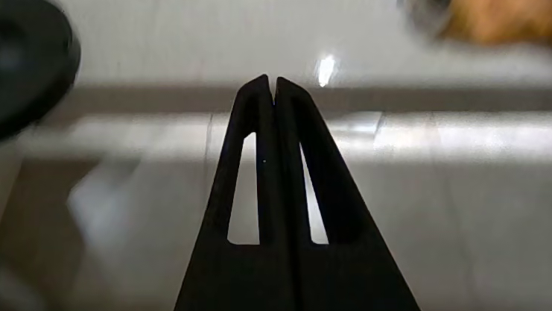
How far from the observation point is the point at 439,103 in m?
0.29

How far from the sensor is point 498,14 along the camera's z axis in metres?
0.31

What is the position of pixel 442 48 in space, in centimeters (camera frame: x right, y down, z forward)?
(10.4, -6.8, 31.0)

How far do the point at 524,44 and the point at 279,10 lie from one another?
15.6 cm

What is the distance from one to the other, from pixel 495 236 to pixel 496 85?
0.84 metres

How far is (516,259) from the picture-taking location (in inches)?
41.26

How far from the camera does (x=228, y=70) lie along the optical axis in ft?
0.95

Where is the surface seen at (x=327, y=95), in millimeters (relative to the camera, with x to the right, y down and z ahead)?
(30, -36, 288)

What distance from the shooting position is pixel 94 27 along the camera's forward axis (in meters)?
0.31

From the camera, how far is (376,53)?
30.6cm

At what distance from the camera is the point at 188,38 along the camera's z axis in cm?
30.6

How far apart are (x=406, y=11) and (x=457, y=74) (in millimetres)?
63

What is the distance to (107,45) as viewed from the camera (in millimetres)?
298

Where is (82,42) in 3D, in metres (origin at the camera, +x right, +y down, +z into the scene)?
(-0.126, -0.073, 0.299)

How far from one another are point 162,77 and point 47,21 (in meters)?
0.07

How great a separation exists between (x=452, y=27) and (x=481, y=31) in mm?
17

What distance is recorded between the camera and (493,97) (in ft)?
0.96

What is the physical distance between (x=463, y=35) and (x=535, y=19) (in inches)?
1.66
